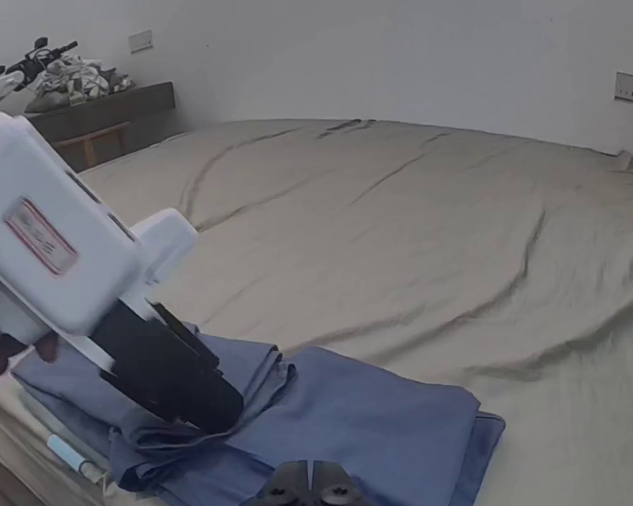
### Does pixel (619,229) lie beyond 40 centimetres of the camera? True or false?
true

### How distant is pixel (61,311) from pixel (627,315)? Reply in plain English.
They're about 53.4 centimetres apart.

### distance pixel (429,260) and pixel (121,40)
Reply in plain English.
They're about 213.0 centimetres apart.

